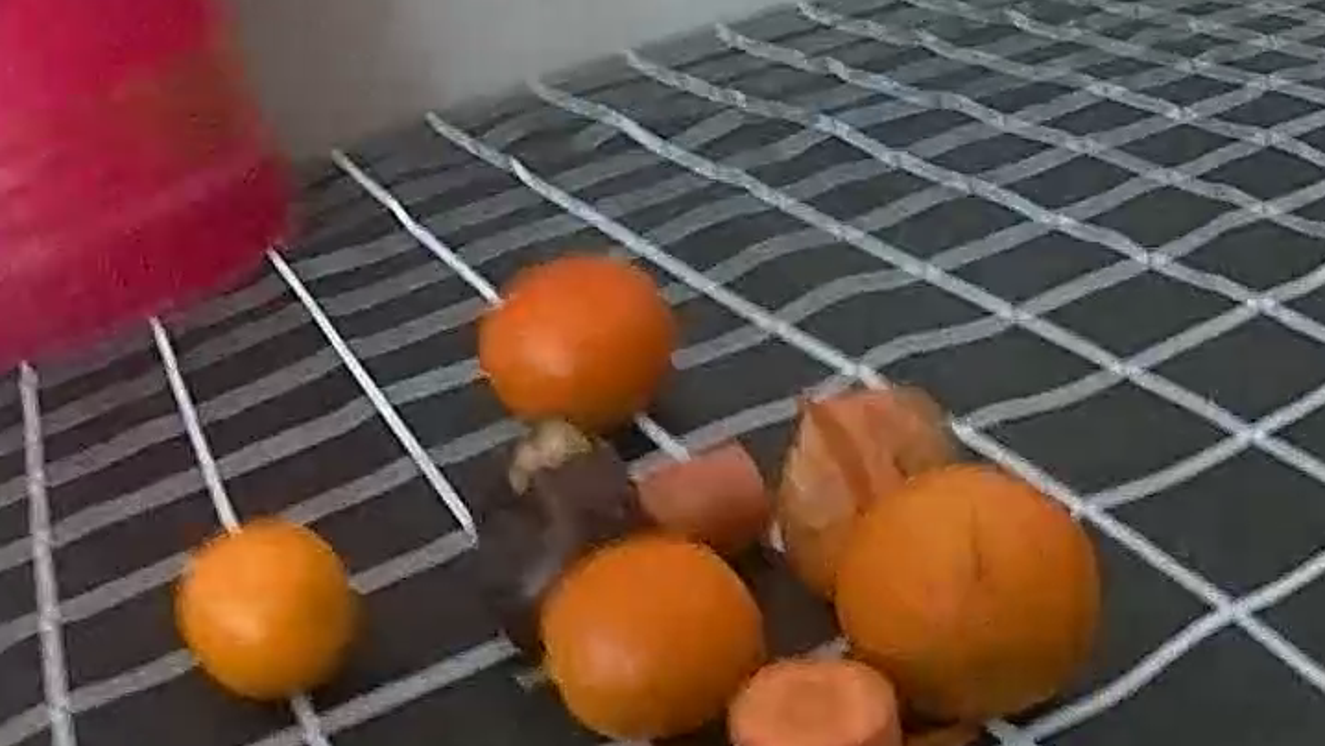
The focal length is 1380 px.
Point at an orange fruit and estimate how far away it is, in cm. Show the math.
Position in the image: (261, 602)
Edges: (232, 531), (301, 692)
Size in pixels = sqrt((301 - 232)^2 + (692 - 531)^2) = 175 px
True size ≈ 3.0 cm
Distance = focal length * true size / size in pixels = 1380 * 3.0 / 175 = 23.7 cm
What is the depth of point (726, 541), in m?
0.24
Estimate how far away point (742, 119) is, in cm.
47.9
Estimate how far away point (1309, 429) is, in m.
0.25
